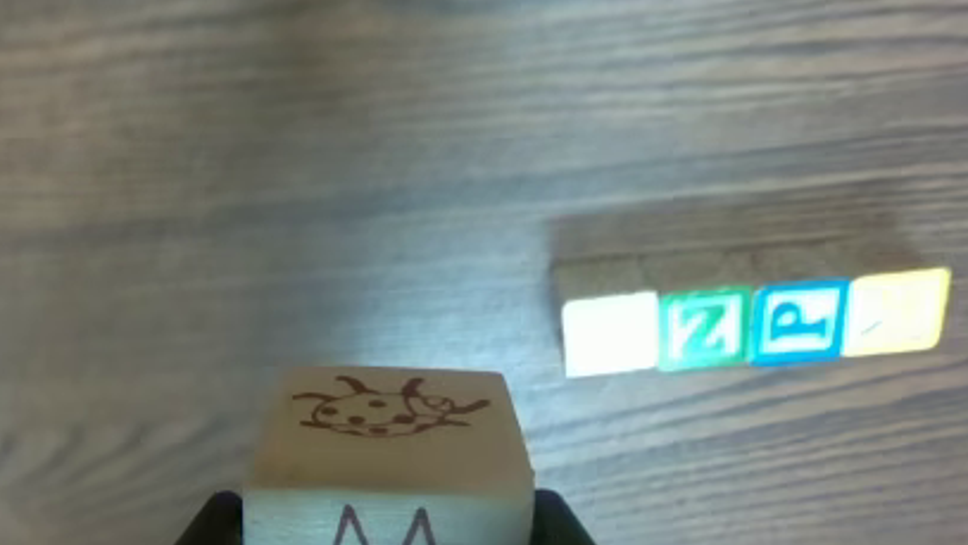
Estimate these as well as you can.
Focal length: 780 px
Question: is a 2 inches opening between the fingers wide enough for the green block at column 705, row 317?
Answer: Yep.

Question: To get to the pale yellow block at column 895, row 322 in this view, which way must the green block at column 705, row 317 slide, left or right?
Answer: Right.

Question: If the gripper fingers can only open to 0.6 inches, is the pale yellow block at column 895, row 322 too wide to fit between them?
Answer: Yep.

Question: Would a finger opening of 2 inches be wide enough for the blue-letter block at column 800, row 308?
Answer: Yep.

